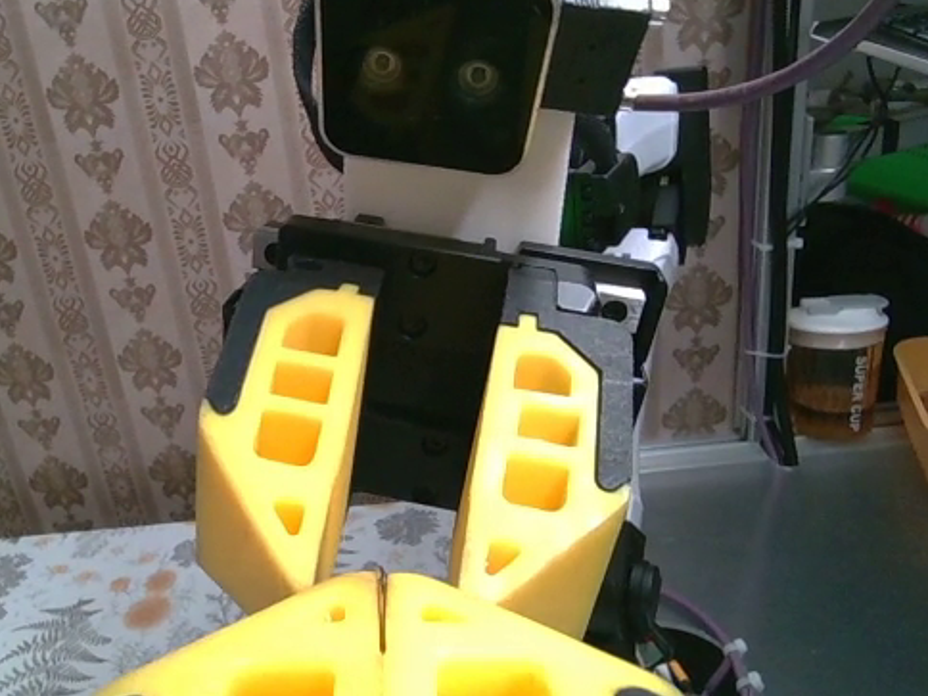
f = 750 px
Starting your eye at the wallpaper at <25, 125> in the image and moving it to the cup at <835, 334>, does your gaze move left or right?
right
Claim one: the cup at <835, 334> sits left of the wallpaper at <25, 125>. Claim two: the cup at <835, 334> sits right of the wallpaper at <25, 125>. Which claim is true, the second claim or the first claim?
the second claim
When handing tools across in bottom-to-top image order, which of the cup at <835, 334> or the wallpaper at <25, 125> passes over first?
the cup
